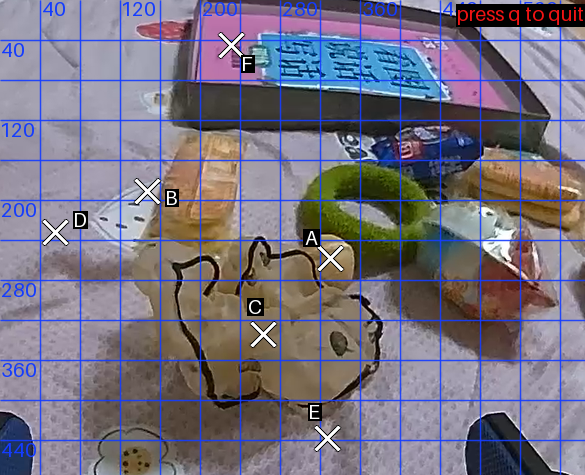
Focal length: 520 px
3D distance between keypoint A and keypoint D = 0.144 m
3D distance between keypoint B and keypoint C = 0.151 m
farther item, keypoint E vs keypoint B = keypoint B
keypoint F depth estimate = 0.473 m
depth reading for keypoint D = 0.257 m
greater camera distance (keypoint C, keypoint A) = keypoint A
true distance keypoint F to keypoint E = 0.391 m
